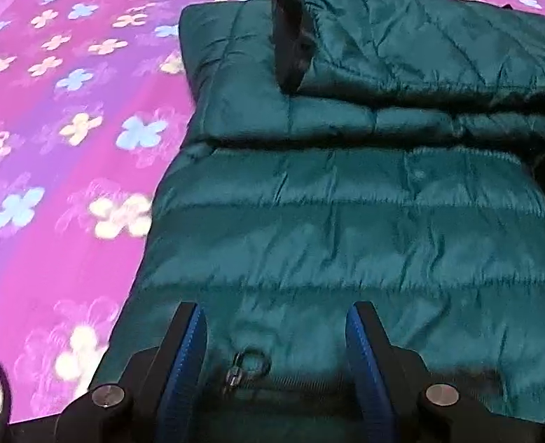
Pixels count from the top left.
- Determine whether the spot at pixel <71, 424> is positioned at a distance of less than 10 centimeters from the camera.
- Yes
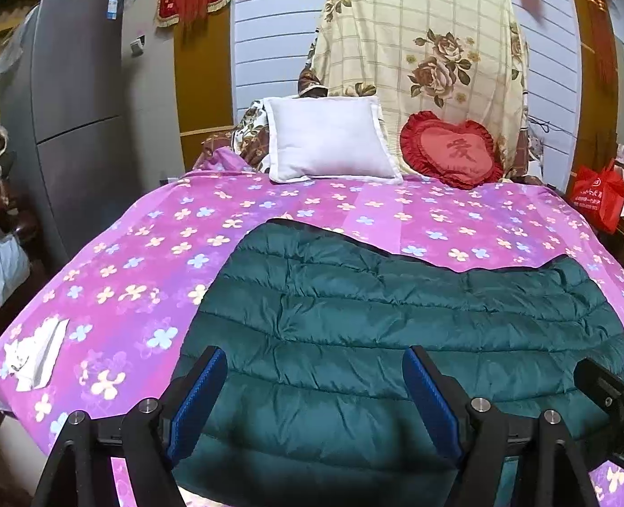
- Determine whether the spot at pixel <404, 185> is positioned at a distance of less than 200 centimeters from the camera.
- Yes
